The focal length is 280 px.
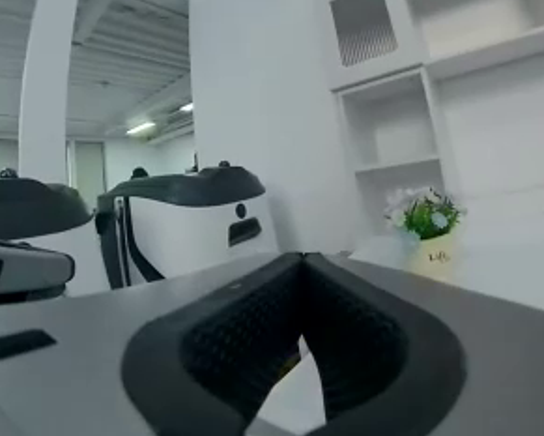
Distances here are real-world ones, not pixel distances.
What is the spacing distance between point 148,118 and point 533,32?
6.10 meters

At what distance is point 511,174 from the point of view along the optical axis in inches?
28.78

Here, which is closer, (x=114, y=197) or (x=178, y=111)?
(x=114, y=197)

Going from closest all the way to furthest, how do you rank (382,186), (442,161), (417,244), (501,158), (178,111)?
(417,244) → (442,161) → (501,158) → (382,186) → (178,111)

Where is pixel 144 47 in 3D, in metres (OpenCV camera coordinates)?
(-1.542, -1.826, 2.730)

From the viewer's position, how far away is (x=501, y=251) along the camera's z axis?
1.873 feet

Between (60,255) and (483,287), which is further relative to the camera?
(483,287)

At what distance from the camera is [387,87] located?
76.1 cm

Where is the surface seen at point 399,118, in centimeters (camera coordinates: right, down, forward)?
(46.7, -34.1, 92.0)

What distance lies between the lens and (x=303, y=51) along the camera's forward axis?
1105 mm

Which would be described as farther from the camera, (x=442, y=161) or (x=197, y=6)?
(x=197, y=6)

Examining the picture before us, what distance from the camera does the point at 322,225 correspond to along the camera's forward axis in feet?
4.10

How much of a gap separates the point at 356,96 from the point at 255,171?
0.74m

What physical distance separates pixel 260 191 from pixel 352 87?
1.874 ft

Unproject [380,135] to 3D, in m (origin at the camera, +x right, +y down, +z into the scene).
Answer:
(0.411, -0.295, 0.987)

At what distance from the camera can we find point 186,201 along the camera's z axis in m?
0.93

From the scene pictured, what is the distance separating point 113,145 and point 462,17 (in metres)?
7.22

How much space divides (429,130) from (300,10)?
2.708 feet

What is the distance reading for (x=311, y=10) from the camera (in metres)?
1.02

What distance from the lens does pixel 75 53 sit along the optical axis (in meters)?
2.54

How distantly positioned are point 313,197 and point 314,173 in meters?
0.11

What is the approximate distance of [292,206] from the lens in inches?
52.76

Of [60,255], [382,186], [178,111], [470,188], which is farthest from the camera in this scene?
[178,111]
